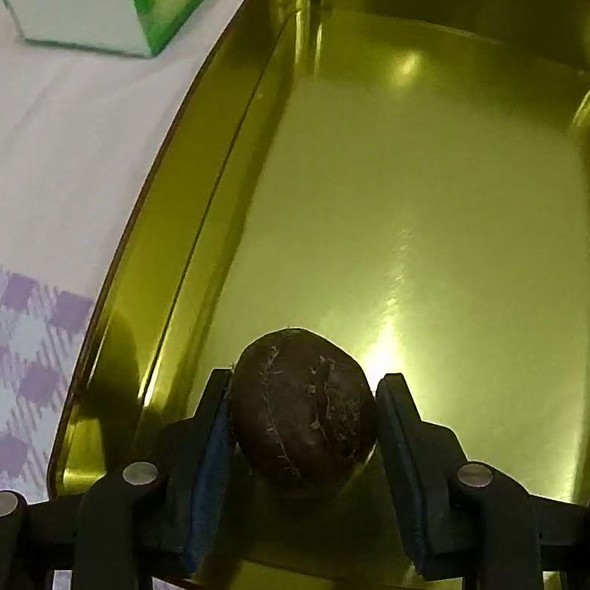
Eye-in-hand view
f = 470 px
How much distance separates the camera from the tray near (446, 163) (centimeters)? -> 17.3cm
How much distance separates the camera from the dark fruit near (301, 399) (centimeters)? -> 10.3cm
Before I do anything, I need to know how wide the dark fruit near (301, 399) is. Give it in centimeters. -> 3.4cm
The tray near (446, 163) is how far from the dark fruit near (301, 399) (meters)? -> 0.112m
